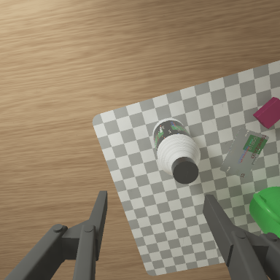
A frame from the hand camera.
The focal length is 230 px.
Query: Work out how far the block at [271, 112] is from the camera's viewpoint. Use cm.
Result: Somewhere near 39.0 cm.
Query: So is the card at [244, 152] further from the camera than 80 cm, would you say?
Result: No.
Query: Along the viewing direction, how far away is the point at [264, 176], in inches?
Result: That's 17.6 in.
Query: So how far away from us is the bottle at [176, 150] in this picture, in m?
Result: Roughly 0.297 m.
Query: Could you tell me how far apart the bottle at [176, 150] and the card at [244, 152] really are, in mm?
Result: My estimate is 193 mm.
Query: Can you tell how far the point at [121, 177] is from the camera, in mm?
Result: 444 mm or so.
